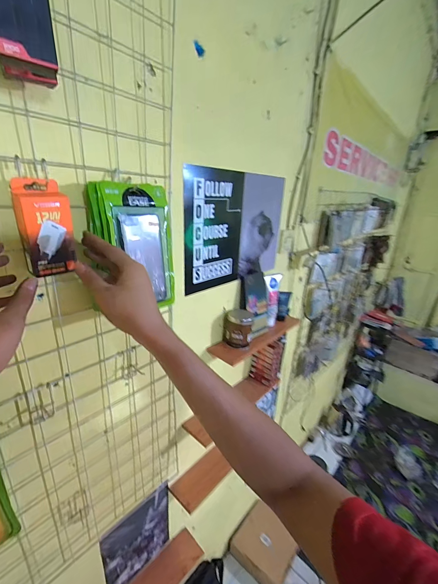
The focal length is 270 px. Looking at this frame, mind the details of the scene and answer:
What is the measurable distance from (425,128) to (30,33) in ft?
8.893

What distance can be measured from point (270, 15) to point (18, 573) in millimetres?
1269

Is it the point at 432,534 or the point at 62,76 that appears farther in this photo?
the point at 432,534

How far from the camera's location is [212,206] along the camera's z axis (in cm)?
63.2

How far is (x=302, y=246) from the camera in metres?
1.016

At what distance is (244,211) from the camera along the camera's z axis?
2.384ft

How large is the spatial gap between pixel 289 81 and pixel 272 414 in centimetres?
130.6

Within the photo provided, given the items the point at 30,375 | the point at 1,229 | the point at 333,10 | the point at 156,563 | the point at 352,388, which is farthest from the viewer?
the point at 352,388

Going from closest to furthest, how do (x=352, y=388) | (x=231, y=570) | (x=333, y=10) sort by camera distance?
(x=333, y=10) → (x=231, y=570) → (x=352, y=388)

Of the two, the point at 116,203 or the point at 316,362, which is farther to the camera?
the point at 316,362

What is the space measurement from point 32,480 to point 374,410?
8.634ft

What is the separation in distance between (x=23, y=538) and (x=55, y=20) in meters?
0.837

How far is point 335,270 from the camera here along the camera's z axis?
139.4 centimetres

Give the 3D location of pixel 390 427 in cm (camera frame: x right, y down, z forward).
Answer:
(140.0, 110.6, 217.0)

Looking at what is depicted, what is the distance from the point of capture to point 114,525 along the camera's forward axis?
65.8 centimetres

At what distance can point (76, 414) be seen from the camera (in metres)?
0.499

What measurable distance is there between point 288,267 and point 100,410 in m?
0.772

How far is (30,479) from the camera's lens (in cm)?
47.3

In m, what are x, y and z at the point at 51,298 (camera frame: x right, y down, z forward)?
(-0.268, 0.010, 0.425)

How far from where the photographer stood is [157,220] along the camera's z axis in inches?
17.94

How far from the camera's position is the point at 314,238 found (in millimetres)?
1145

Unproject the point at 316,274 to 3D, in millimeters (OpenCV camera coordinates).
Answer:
(437, -77, 1198)

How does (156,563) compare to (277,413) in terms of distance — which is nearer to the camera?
(156,563)
